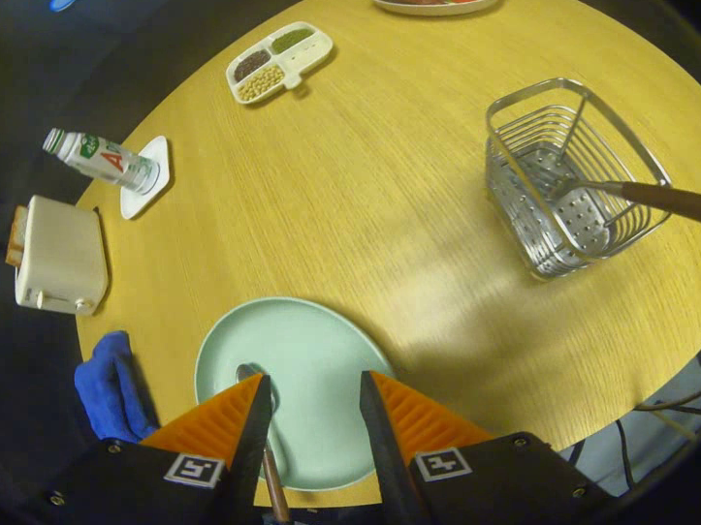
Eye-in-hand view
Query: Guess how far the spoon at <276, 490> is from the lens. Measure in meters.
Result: The camera is 0.194 m from the spoon at <276, 490>.
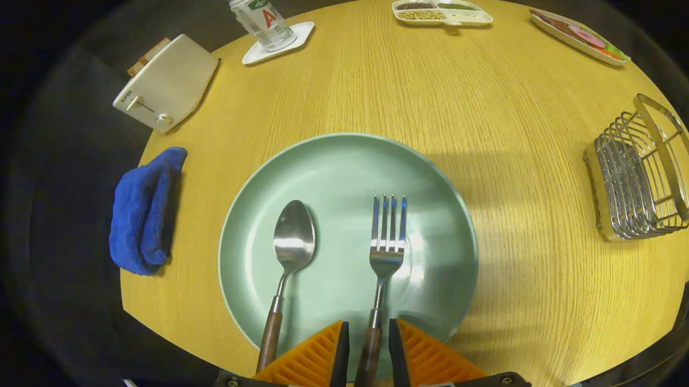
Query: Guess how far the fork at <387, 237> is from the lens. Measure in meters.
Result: The camera is 0.159 m from the fork at <387, 237>.
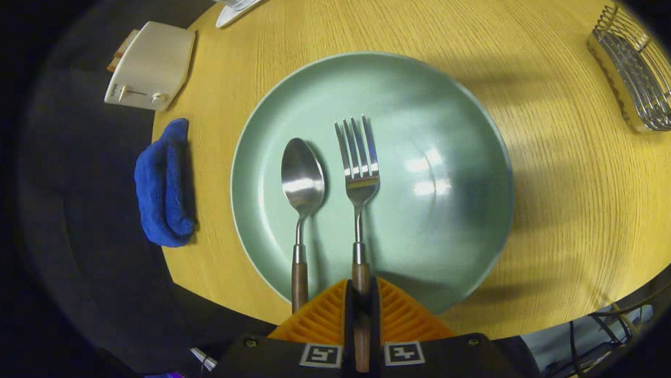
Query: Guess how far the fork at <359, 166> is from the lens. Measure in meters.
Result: The camera is 0.146 m from the fork at <359, 166>.
